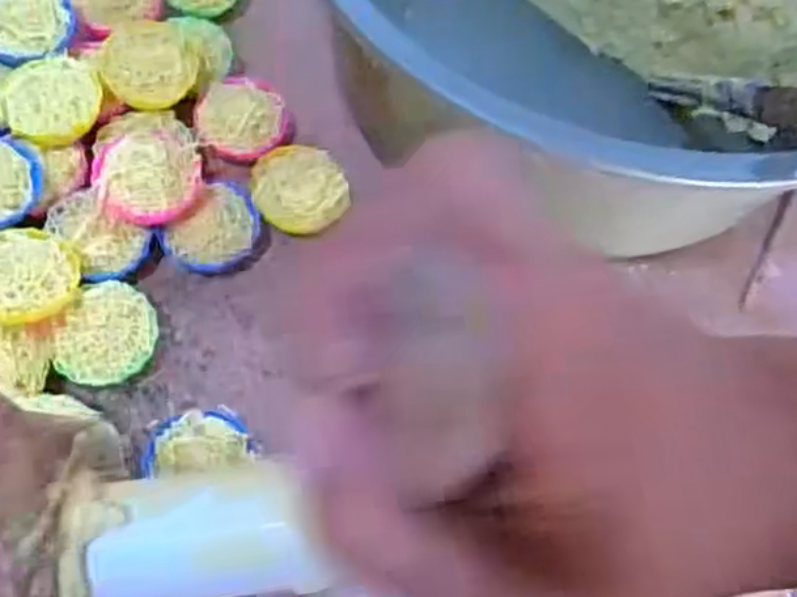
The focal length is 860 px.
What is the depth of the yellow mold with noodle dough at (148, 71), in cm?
55.8
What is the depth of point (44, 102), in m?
0.522
